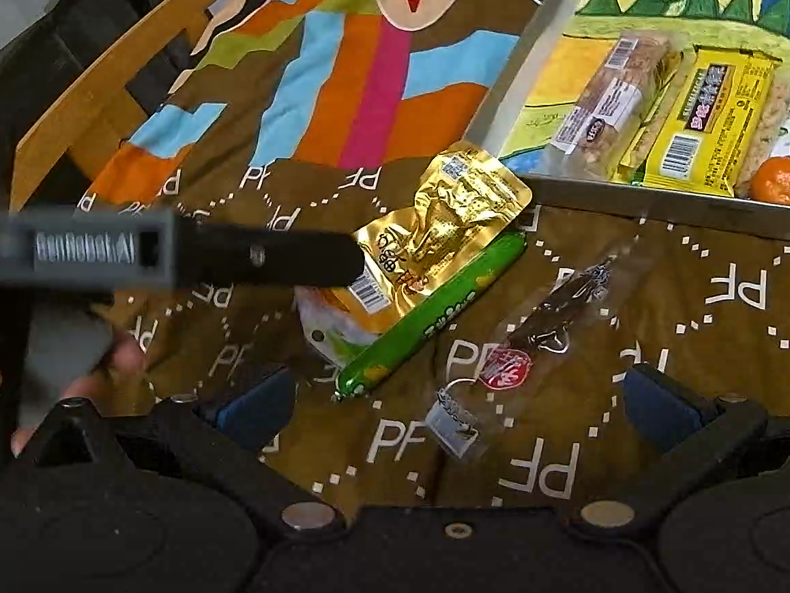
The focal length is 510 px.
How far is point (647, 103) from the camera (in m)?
0.302
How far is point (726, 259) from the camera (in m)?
0.238
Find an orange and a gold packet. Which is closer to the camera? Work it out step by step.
Orange: pixel (780, 179), depth: about 21.5 cm
Gold packet: pixel (466, 198), depth: about 30.4 cm
Compare the depths: 21.5 < 30.4
Closer: orange
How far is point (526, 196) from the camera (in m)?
0.302
